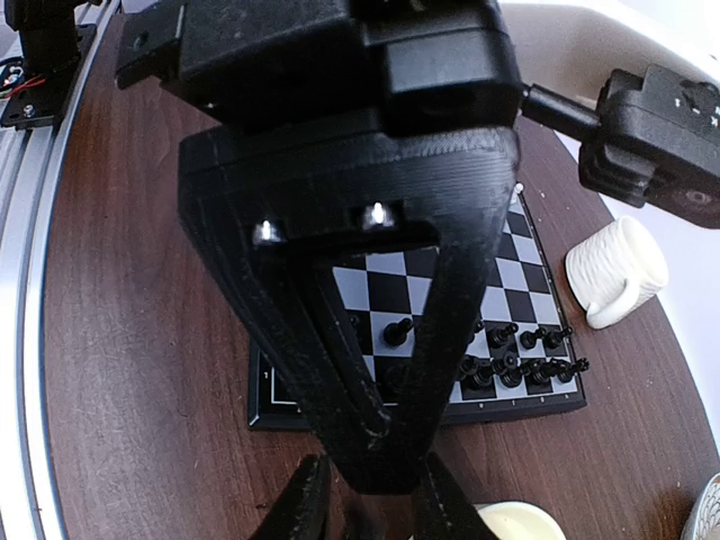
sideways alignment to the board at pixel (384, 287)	right 0.4 in
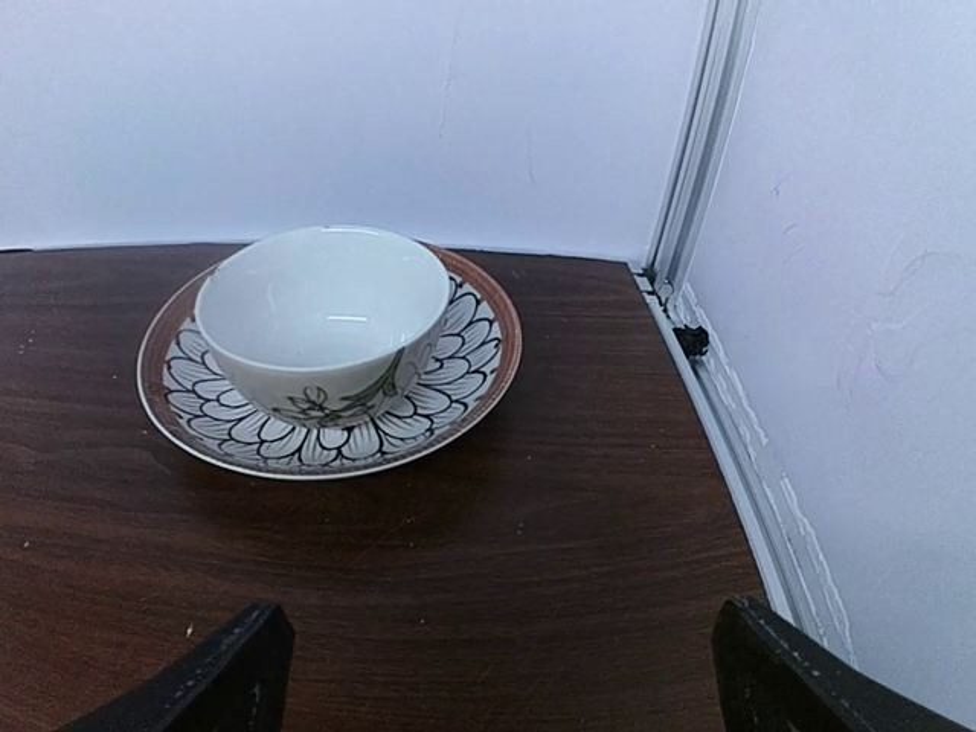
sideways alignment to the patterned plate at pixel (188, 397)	left 6.2 in
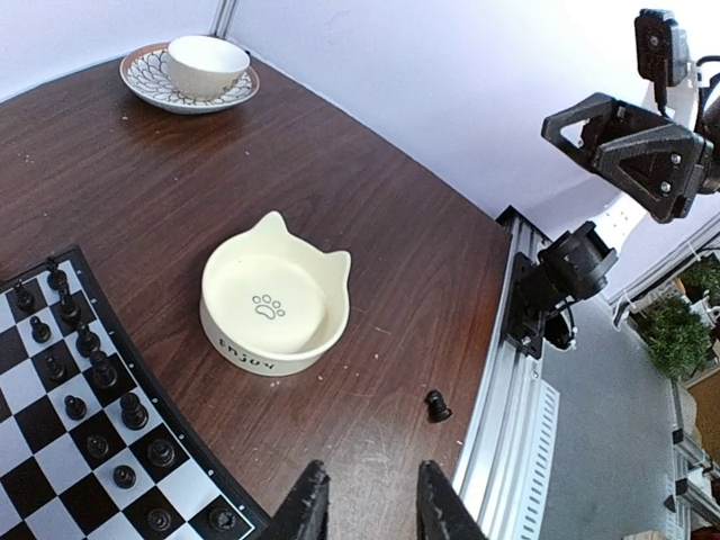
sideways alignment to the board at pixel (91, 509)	left 7.0 in
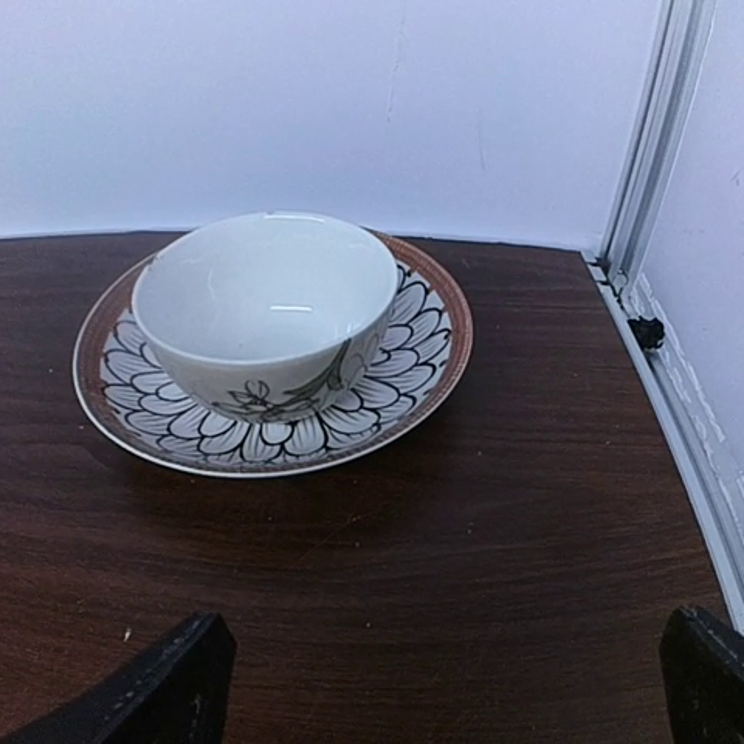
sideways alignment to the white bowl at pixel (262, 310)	left 3.6 in
